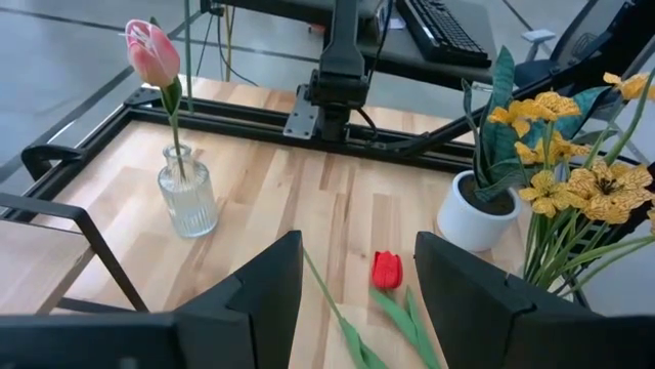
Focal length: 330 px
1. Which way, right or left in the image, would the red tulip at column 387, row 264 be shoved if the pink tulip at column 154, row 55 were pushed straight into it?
Right
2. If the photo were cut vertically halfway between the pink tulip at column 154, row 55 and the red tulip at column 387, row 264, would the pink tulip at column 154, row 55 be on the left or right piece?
Left
